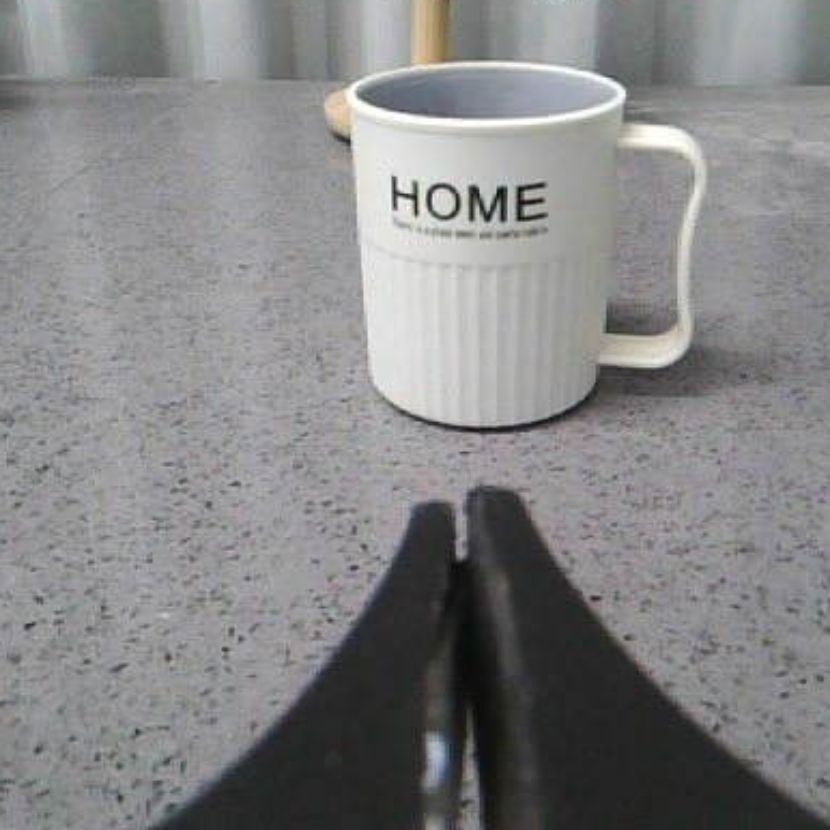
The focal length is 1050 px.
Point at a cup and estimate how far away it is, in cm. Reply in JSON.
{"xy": [484, 162], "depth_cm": 27.2}
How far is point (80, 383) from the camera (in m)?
0.337
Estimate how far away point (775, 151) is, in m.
0.587
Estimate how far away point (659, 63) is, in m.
0.759
